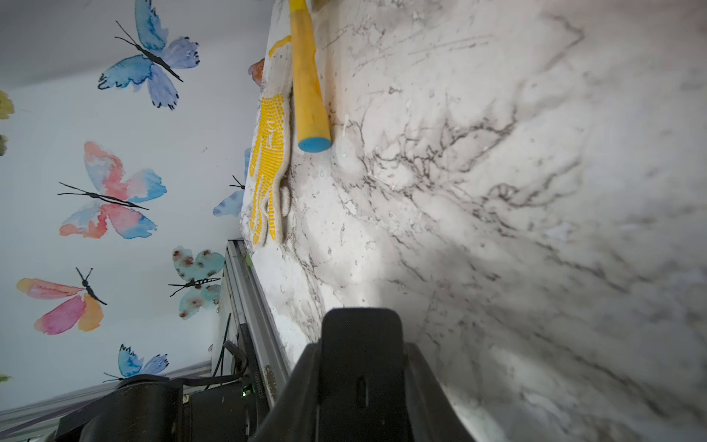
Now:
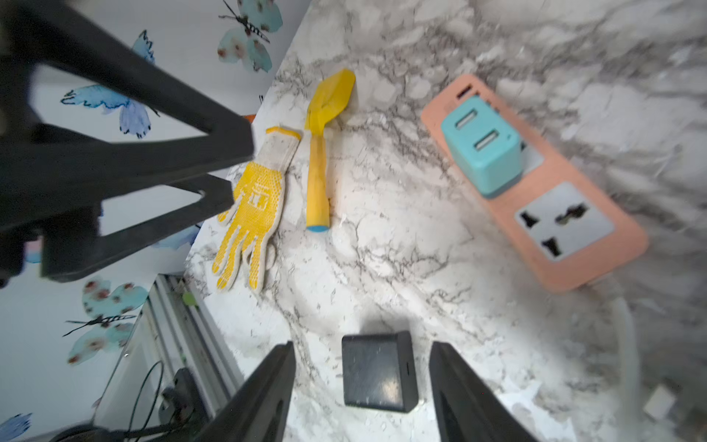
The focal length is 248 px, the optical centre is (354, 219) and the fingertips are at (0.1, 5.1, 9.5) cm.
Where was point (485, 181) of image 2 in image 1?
out of view
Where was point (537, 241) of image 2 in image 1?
out of view
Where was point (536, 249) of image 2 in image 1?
out of view
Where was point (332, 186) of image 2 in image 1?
[331, 83]
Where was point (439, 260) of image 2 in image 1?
[496, 125]
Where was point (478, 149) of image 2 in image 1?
out of view
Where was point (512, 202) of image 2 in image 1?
out of view
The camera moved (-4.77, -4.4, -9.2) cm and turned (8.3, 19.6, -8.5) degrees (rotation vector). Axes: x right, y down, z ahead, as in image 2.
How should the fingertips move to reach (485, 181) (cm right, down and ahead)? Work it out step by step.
Same point in image 1: out of view, so can't triangulate
Depth by eye ≈ 14.2 cm
Right of the camera ≈ 7.5 cm
Down from the camera ≈ -2.0 cm
From the fingertips = (right, down, depth) - fingertips = (7.5, -2.0, 14.2) - (0.1, 5.1, 9.5) = (7.4, -7.1, 4.7) cm
Would the fingertips close on that exact spot? no
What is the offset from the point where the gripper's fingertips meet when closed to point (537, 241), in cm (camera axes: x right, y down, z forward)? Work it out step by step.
Same point in image 1: out of view, so can't triangulate
Depth by eye ≈ 14.6 cm
Right of the camera = (x - centre x) × depth / focal length = (537 - 354) × 14.6 / 248 = 10.8 cm
Down from the camera = (y - centre y) × depth / focal length = (241 - 219) × 14.6 / 248 = 1.3 cm
From the fingertips = (right, down, depth) - fingertips = (10.8, 1.3, 14.6) - (0.1, 5.1, 9.5) = (10.7, -3.8, 5.1) cm
Would the fingertips close on that exact spot? no
